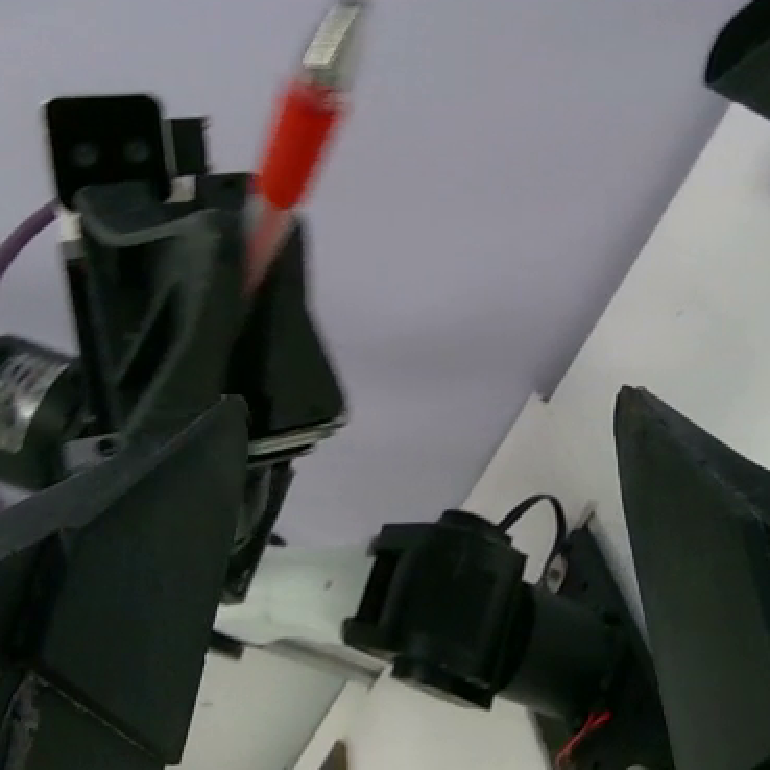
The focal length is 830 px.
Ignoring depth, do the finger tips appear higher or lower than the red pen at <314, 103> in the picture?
Lower.

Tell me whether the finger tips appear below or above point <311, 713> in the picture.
Above.

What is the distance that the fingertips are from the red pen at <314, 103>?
2.3 inches.

